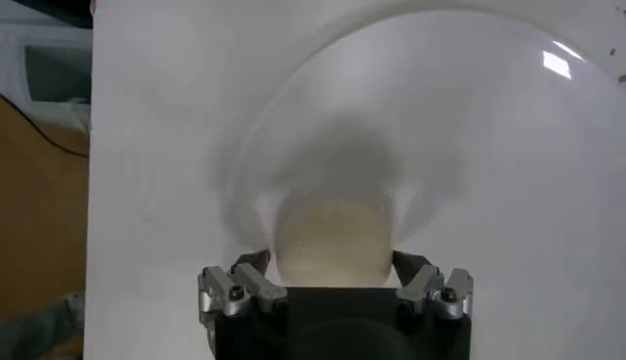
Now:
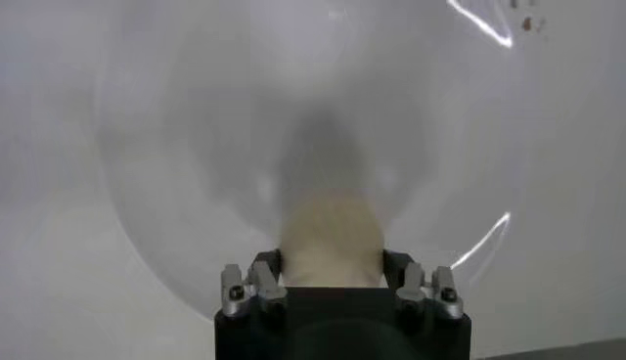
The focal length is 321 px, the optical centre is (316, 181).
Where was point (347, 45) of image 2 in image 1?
[471, 151]
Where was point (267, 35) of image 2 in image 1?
[391, 136]
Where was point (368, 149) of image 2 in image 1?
[478, 257]
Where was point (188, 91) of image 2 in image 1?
[308, 185]
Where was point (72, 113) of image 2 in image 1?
[196, 195]
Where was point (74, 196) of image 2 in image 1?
[188, 273]
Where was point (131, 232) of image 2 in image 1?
hidden
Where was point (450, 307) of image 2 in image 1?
on the gripper
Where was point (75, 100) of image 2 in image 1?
[200, 182]
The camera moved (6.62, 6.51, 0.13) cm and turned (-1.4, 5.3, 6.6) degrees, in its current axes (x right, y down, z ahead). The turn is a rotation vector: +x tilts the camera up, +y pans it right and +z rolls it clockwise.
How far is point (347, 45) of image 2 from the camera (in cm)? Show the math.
Same point in image 1: (471, 151)
Lens distortion: small
Without the rotation = (471, 151) rotated by (1.4, -5.3, -6.6) degrees = (432, 129)
Disparity in x = 432 - 347 = 85 px
Pixels from centre = 432 - 316 = 116 px
Depth = (focal length * move right - pixels from centre * move ahead) / disparity = (321 * 6.62 - 116 * 0.13) / 85 = (2125.02 - 15.08) / 85 = 2109.94 / 85 = 24.8 cm
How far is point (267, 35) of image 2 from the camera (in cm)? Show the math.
Same point in image 1: (391, 136)
Lens distortion: small
Without the rotation = (391, 136) rotated by (1.4, -5.3, -6.6) degrees = (355, 122)
Disparity in x = 355 - 267 = 88 px
Pixels from centre = 355 - 316 = 39 px
Depth = (focal length * move right - pixels from centre * move ahead) / disparity = (321 * 6.62 - 39 * 0.13) / 88 = (2125.02 - 5.07) / 88 = 2119.95 / 88 = 24.1 cm
